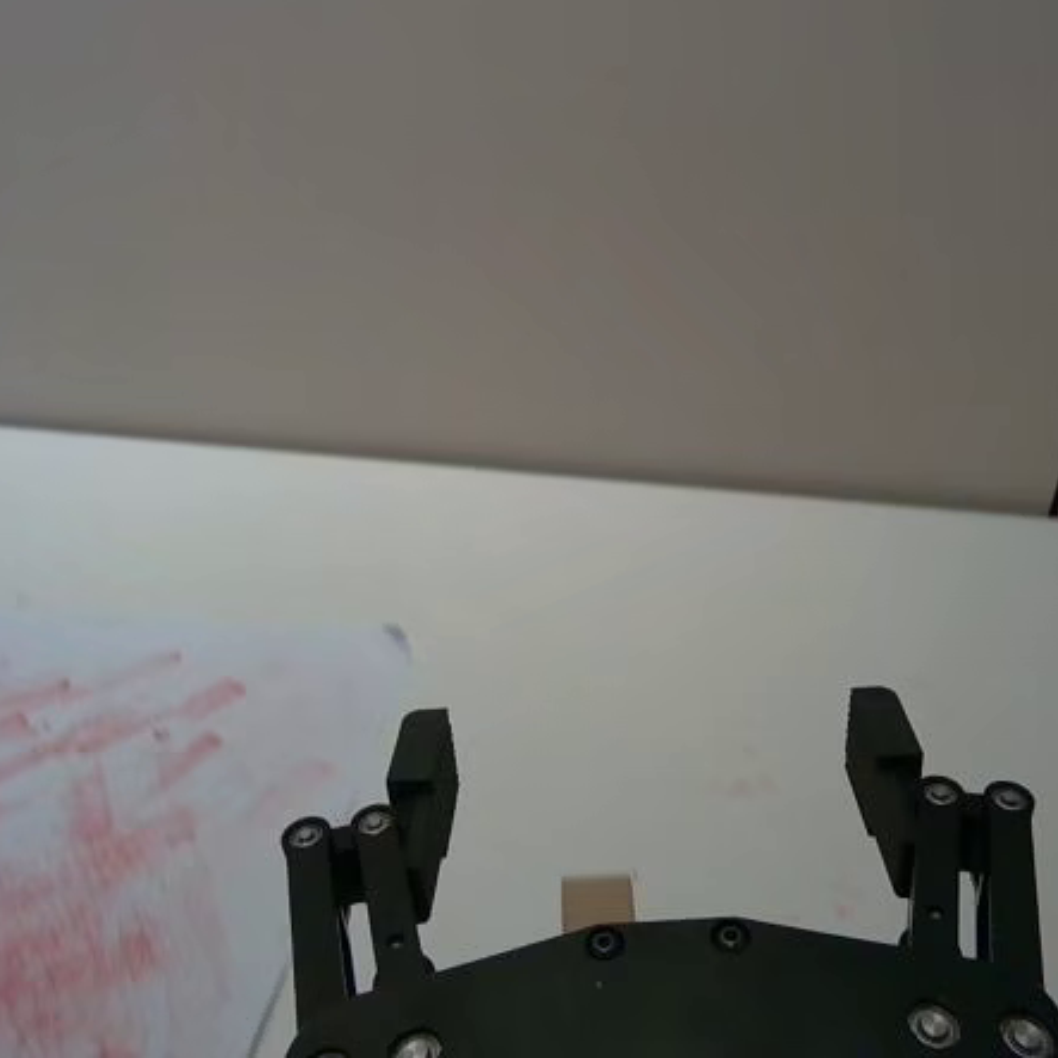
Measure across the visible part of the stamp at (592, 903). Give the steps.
Real span ≈ 2.1 cm
Endpoints: (562, 903), (634, 903)
Apparent span = 634 - 562 = 72 px
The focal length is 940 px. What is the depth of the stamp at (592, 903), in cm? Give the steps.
Depth = focal length × real span / apparent span = 940 × 2.1 / 72 = 27.4 cm
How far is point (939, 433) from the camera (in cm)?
43.8
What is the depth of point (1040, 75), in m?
0.343
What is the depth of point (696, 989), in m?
0.103
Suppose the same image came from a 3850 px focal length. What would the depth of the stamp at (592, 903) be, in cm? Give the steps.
Depth = focal length × real span / apparent span = 3850 × 2.1 / 72 = 112.3 cm
